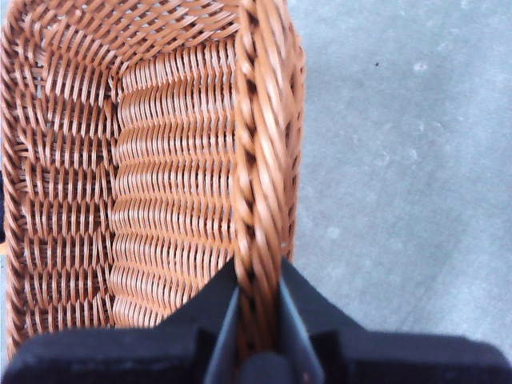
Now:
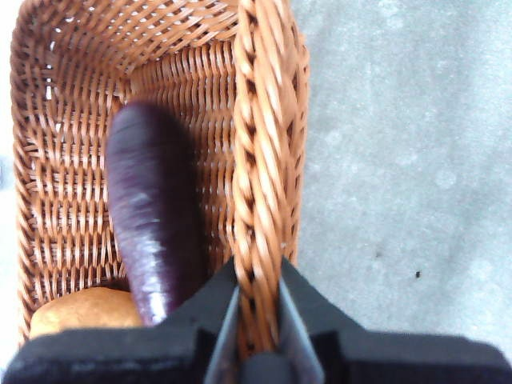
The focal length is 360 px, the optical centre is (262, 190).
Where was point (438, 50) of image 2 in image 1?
hidden
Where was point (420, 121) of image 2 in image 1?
hidden
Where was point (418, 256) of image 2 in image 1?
hidden
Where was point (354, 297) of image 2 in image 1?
hidden
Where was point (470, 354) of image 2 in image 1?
on the gripper
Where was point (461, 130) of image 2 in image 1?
hidden
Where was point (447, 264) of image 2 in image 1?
hidden
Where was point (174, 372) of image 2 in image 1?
on the gripper
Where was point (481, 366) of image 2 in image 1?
on the gripper
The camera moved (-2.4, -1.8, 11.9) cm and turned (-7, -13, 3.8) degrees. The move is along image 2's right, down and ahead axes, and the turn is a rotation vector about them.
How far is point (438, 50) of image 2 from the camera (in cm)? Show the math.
Match in image 1: hidden, so can't triangulate
Depth by eye: about 22.9 cm
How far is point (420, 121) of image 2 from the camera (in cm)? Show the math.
Match in image 1: hidden, so can't triangulate
Depth by eye: about 22.8 cm
